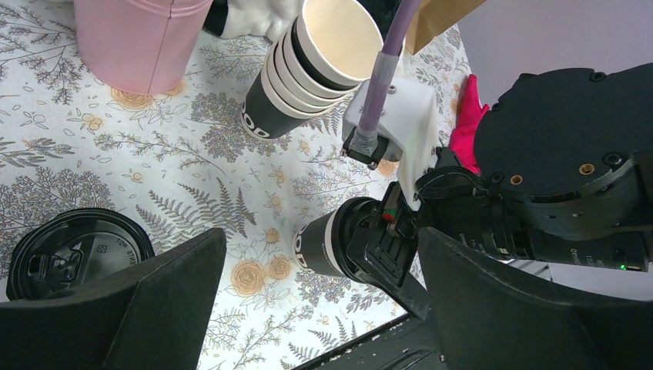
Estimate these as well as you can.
How far are you from the cup near (270, 119)? Measure from the fingertips. Use inches. Return JSON.
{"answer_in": 9.6}
How much left-right adjustment before the fingers are lined up with the black lid? Use inches. Return JSON. Count right as positive.
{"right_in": -7.5}
how much further forward from fingertips to the black lid
Use inches. Return JSON.
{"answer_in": 2.2}
